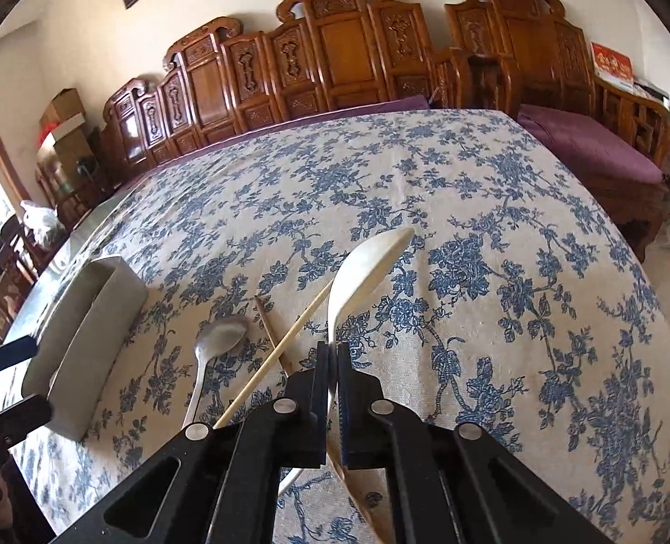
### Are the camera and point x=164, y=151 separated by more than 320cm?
no

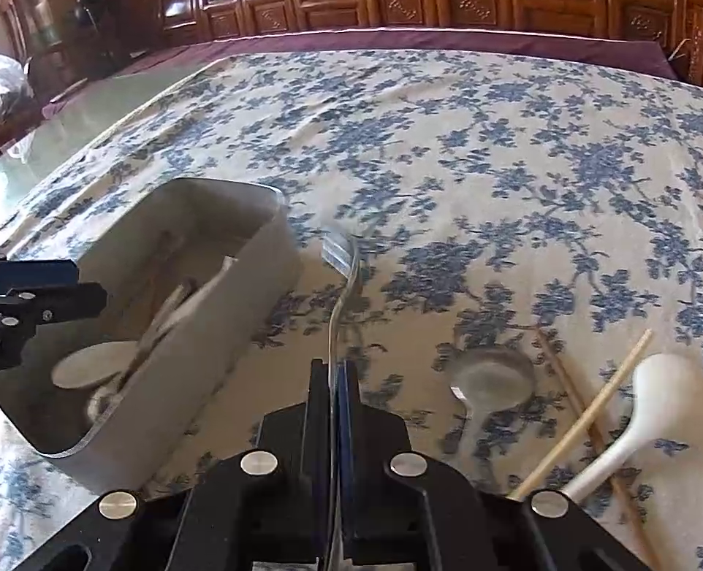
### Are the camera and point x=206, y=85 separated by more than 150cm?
no

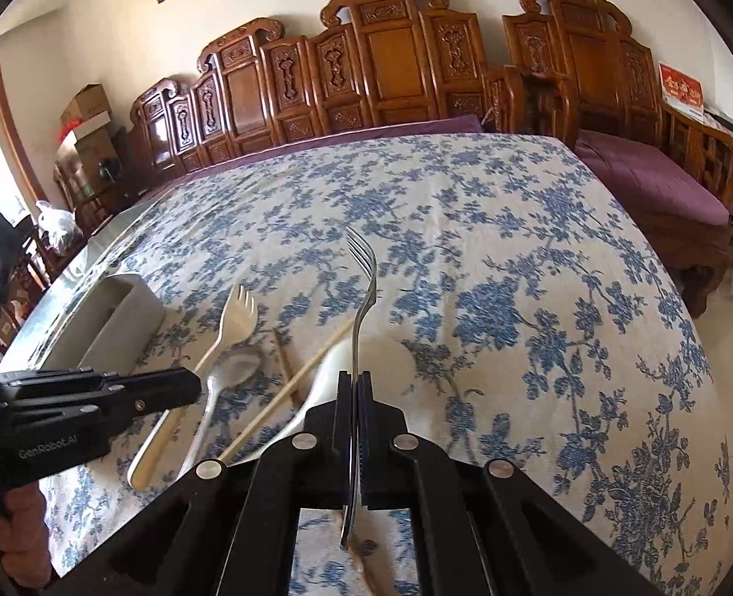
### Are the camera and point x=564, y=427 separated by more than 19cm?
no

